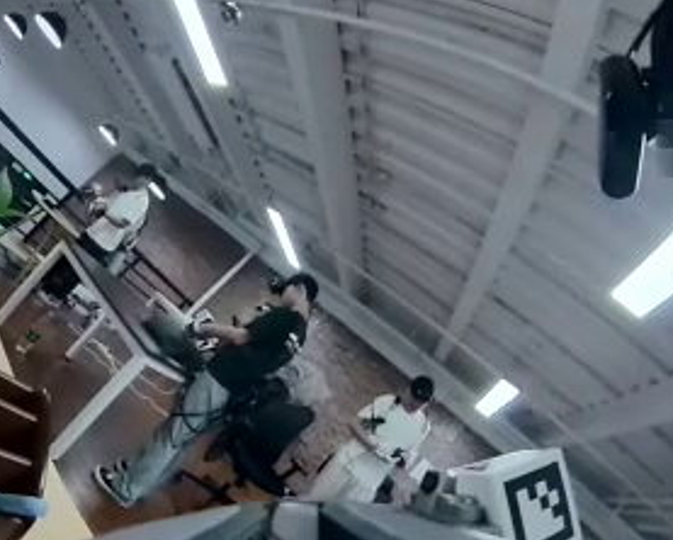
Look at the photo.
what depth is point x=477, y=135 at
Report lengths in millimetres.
2015

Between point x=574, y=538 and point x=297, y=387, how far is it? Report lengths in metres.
2.268

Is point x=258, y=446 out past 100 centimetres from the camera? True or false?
true

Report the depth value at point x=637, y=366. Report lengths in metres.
2.094

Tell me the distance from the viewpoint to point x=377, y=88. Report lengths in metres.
2.247

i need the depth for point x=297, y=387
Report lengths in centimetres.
232.7

